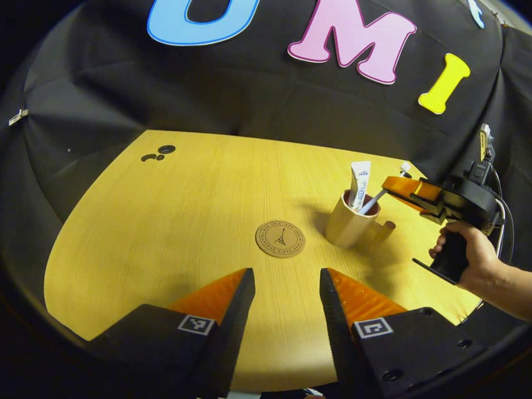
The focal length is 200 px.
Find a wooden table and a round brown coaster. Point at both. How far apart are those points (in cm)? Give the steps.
Wooden table: pixel (171, 221), depth ≈ 33.5 cm
Round brown coaster: pixel (280, 238), depth ≈ 36.5 cm
Gap in the image plane ≈ 21.2 cm
Depth gap = 36.5 - 33.5 = 3.0 cm
Straight-line distance = sqrt(gap in the image plane^2 + depth gap^2) = sqrt(21.2^2 + 3.0^2) = 21.4 cm
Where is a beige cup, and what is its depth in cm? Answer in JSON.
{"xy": [352, 220], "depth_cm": 33.6}
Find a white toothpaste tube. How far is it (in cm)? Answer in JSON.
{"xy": [359, 183], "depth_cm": 32.8}
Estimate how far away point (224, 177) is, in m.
0.484
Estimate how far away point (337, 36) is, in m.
0.411
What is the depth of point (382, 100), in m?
0.582
